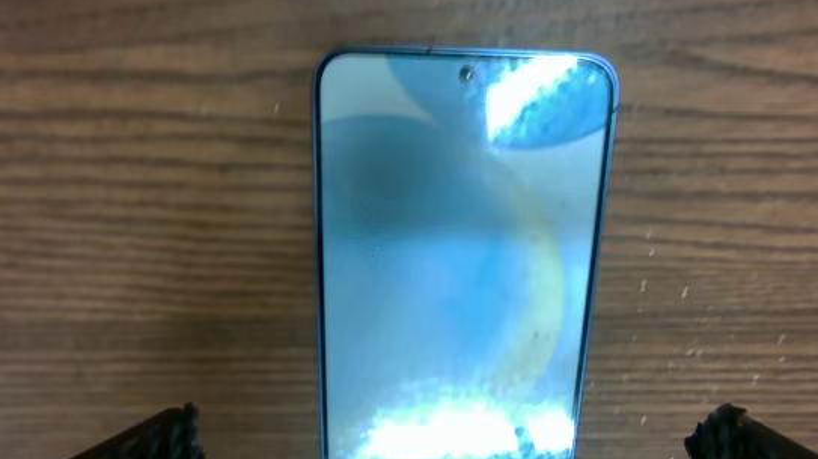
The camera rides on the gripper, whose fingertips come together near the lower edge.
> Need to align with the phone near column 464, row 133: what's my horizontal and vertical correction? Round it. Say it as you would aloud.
One centimetre to the right, five centimetres up
